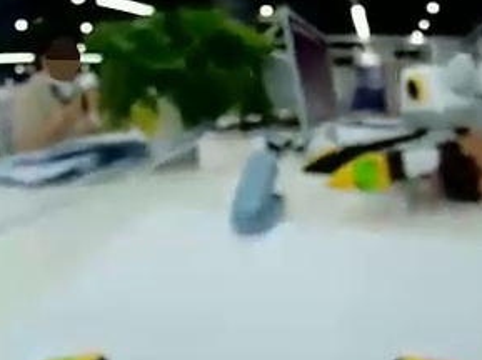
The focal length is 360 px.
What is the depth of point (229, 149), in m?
0.497
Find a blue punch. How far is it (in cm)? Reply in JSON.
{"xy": [257, 204], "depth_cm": 23.2}
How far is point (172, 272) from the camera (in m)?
0.207
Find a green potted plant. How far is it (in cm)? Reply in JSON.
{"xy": [180, 65], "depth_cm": 43.5}
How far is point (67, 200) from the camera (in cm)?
37.5
